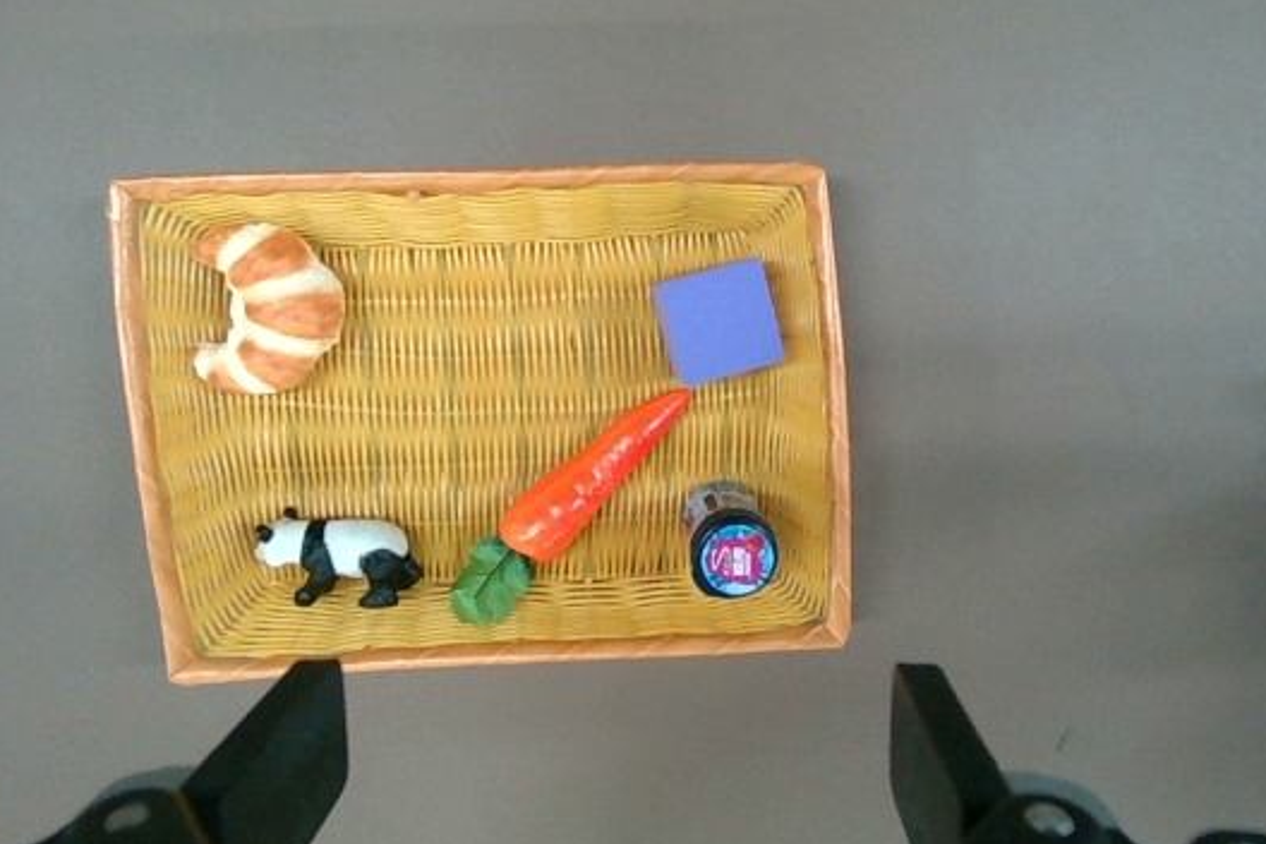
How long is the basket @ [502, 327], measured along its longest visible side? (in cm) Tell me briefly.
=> around 39.5 cm
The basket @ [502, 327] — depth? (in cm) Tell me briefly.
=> 57.7 cm, roughly.
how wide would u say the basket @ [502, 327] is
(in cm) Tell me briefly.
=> Best guess: 27.7 cm.
